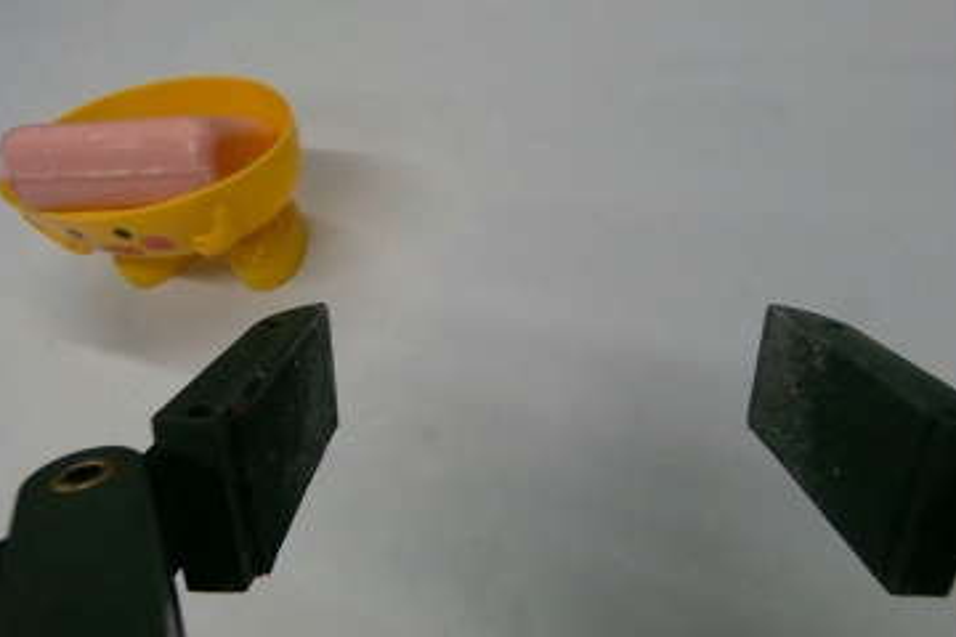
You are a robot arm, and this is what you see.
A grasp on the bar requires a jaw opening of about 2.7 centimetres.
